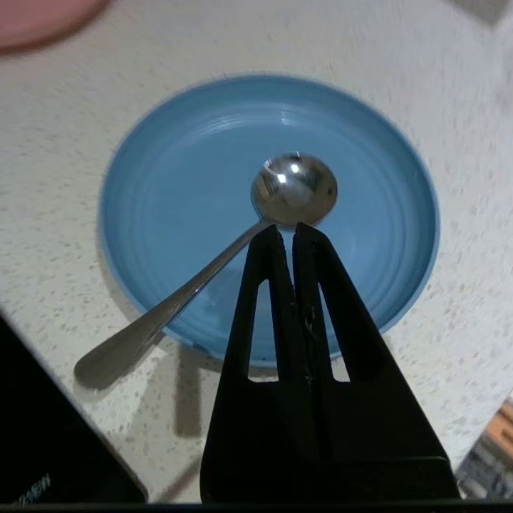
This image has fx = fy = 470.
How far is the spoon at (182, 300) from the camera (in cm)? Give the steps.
Actual span ≈ 18.5 cm
Edges: (96, 388), (321, 162)
Apparent span = √((321 − 96)² + (388 − 162)²) = 319 px
Depth = focal length × actual span / apparent span = 470 × 18.5 / 319 = 27.3 cm
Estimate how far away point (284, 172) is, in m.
0.291
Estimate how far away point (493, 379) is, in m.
0.253
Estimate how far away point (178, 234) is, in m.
0.280
